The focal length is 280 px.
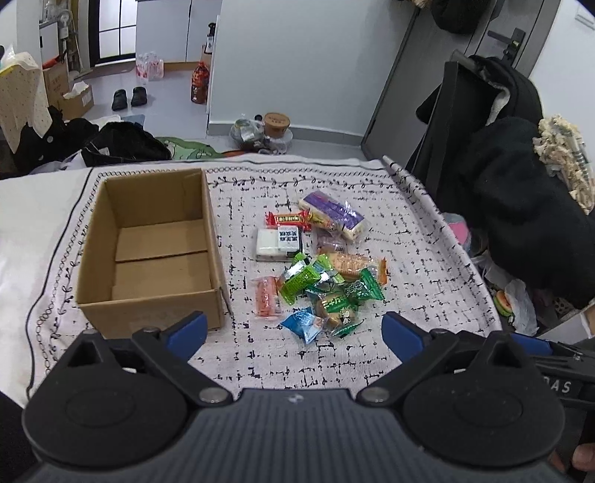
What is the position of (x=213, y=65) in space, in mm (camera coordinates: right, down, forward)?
(-378, -848, 1046)

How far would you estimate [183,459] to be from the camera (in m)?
0.037

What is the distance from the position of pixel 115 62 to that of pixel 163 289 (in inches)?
117.69

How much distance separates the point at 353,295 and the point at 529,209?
350 mm

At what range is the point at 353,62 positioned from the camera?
1122 millimetres

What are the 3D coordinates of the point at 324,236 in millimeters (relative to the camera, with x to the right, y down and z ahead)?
(44, -16, 406)

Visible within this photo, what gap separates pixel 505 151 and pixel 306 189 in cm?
37.7

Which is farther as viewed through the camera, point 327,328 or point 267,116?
point 267,116

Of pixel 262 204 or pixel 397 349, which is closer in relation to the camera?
pixel 397 349

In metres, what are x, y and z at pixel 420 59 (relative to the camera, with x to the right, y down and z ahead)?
(0.575, -0.864, 0.954)

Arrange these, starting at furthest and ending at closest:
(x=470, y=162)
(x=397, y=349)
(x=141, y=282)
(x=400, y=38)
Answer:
1. (x=400, y=38)
2. (x=470, y=162)
3. (x=141, y=282)
4. (x=397, y=349)

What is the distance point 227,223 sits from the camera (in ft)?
1.343

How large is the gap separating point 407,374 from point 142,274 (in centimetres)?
34.5

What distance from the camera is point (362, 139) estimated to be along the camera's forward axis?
1.502 meters

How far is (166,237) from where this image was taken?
36.5 centimetres

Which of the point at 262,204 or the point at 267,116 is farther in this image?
the point at 267,116

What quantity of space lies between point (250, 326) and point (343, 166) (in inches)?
15.14

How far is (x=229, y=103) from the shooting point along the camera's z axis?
1226 mm

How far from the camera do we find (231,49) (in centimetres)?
99.6

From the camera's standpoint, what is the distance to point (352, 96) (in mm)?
1282

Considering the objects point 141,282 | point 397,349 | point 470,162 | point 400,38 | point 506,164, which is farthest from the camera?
point 400,38

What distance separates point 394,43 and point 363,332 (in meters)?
1.387

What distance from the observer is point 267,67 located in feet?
3.603
